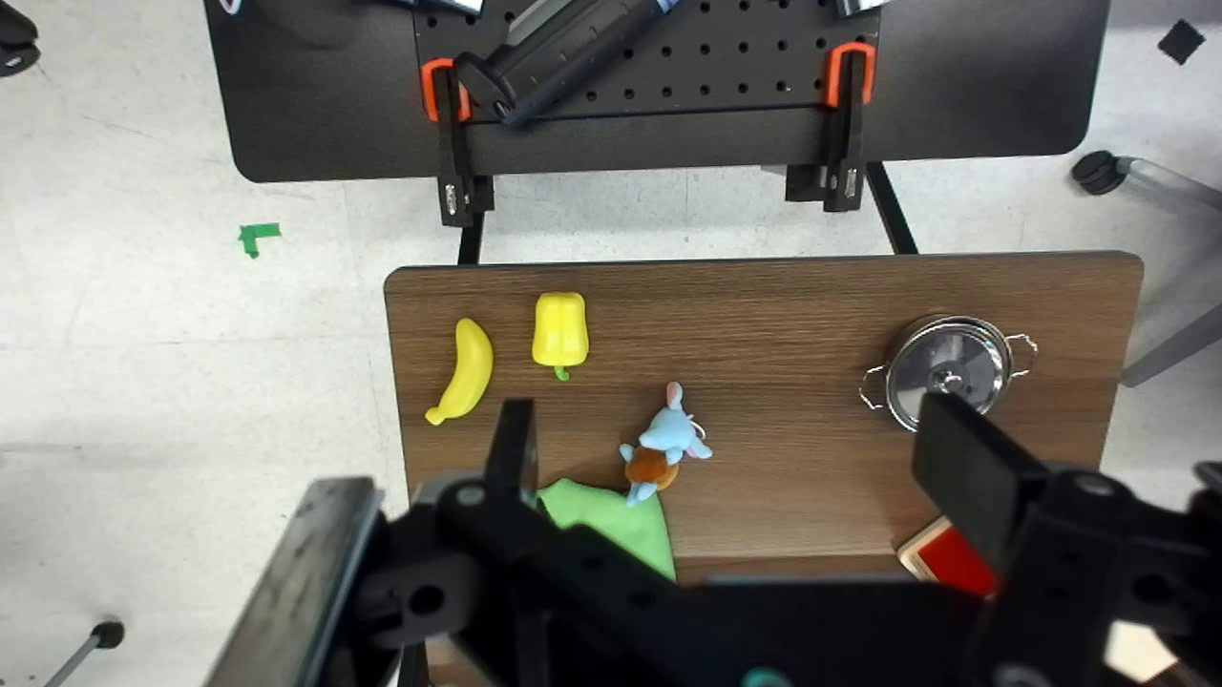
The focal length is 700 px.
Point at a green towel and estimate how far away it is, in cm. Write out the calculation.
Pixel: (579, 504)
Edge pixels: (551, 484), (669, 541)
Size in pixels = √((669 − 551)² + (541 − 484)²) = 131 px
Real size ≈ 12.2 cm
Depth = focal length × real size / size in pixels = 700 × 12.2 / 131 = 65.2 cm
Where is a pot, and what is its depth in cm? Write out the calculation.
Pixel: (948, 351)
Edge pixels: (894, 417), (993, 325)
Size in pixels = √((993 − 894)² + (417 − 325)²) = 135 px
Real size ≈ 10.4 cm
Depth = focal length × real size / size in pixels = 700 × 10.4 / 135 = 53.9 cm
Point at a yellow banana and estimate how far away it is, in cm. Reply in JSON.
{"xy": [473, 365], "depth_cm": 57.0}
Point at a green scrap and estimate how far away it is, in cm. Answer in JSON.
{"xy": [256, 230], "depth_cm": 125.5}
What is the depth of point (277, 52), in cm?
47.7
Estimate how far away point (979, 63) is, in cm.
47.2
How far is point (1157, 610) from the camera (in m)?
0.118
